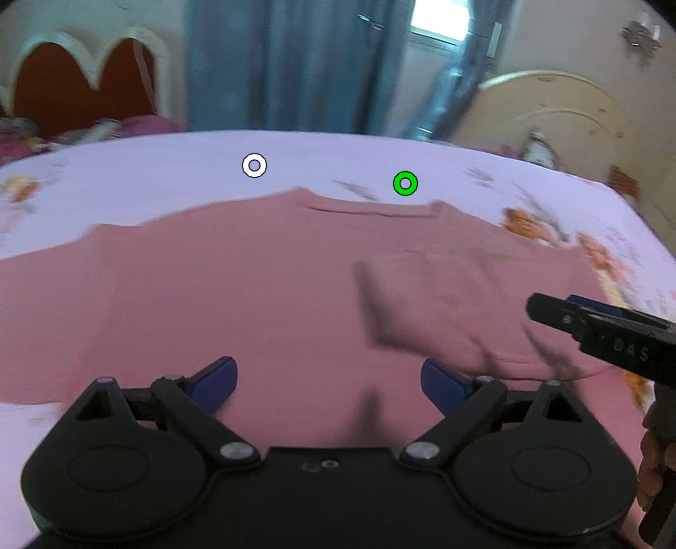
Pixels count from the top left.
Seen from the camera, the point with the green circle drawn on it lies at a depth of 0.395 m.
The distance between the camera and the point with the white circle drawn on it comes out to 0.381 m.
